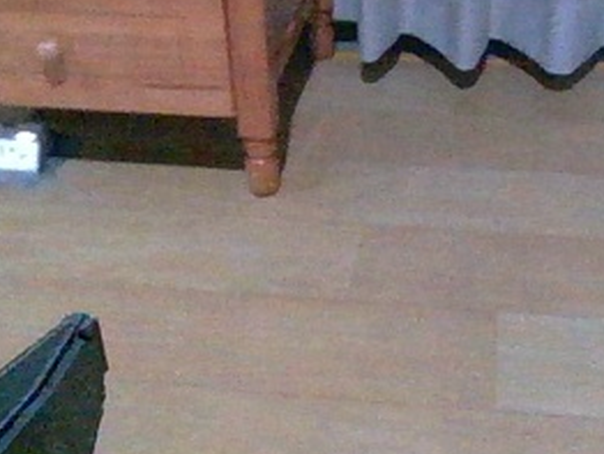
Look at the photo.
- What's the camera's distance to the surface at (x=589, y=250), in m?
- About 0.971 m from the camera.
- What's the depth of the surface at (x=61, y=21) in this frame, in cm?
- Roughly 93.2 cm from the viewpoint.
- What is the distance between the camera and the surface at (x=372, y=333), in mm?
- It's 893 mm away.
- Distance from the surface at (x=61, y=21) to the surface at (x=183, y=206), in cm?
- I'd say 25.3 cm.
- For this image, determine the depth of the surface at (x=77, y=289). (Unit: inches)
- Somewhere near 38.5 in.
